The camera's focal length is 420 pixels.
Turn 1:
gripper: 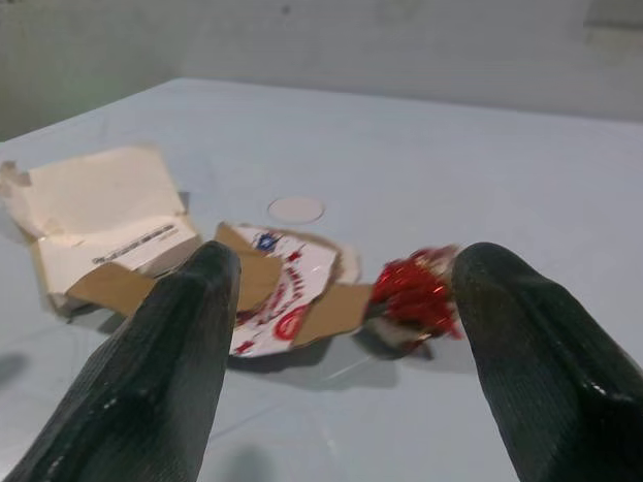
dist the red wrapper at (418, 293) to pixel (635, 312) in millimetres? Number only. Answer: 160
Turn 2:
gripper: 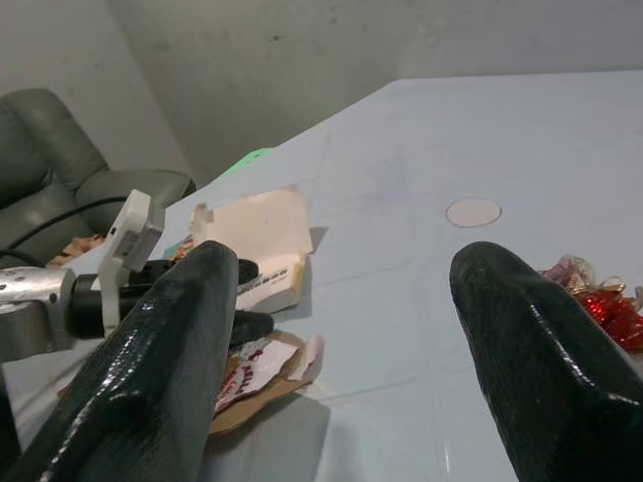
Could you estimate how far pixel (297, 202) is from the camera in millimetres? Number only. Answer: 437
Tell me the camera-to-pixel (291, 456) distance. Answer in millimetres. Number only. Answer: 242
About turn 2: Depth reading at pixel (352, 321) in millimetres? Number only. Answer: 315
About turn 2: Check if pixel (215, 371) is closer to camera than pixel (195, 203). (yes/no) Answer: yes
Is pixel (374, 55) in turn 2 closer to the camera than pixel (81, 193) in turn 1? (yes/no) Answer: no
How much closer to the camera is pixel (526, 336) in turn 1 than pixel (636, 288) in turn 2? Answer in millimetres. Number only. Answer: 199
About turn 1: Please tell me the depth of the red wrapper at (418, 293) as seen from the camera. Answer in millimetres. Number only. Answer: 227
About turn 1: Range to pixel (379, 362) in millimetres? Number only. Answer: 236
